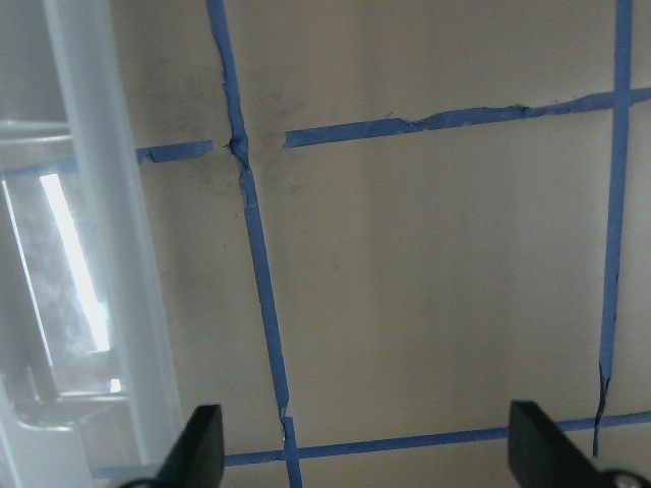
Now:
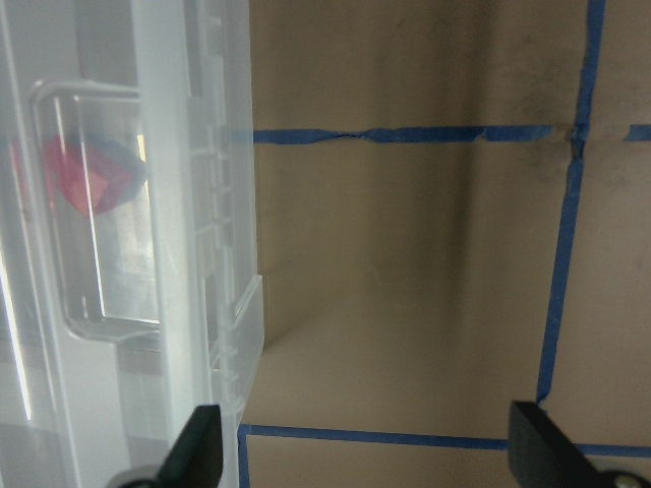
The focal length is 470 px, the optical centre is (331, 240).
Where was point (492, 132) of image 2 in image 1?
[156, 153]
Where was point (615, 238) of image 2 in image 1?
[304, 242]
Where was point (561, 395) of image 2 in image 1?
[301, 401]
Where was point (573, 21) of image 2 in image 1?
[200, 37]
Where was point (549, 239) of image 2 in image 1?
[243, 251]
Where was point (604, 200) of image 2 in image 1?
[283, 207]
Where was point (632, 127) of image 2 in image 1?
[287, 134]
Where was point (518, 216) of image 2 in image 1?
[206, 232]
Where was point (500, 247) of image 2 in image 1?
[199, 265]
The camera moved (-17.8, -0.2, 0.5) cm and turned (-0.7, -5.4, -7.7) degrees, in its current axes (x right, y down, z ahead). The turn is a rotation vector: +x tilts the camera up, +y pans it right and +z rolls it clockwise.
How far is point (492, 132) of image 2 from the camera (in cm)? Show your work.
In image 1: (156, 153)
Lens distortion: small
With the camera's turn undone = (156, 153) rotated by (0.7, 5.4, 7.7) degrees = (217, 130)
Shift in x = 217 − 492 = -275 px
Pixels from centre = 217 − 331 = -114 px
Depth = (focal length × move right − pixels from centre × move ahead) ÷ shift = (470 × (-17.8) − (-114) × 0.5) ÷ (-275) = (-8366 − (-57)) ÷ (-275) = -8309 ÷ (-275) = 30.2 cm
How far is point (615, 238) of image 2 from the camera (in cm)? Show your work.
In image 1: (304, 242)
Lens distortion: small
With the camera's turn undone = (304, 242) rotated by (0.7, 5.4, 7.7) degrees = (349, 236)
Shift in x = 349 − 615 = -266 px
Pixels from centre = 349 − 331 = 18 px
Depth = (focal length × move right − pixels from centre × move ahead) ÷ shift = (470 × (-17.8) − 18 × 0.5) ÷ (-266) = (-8366 − 9) ÷ (-266) = -8375 ÷ (-266) = 31.5 cm
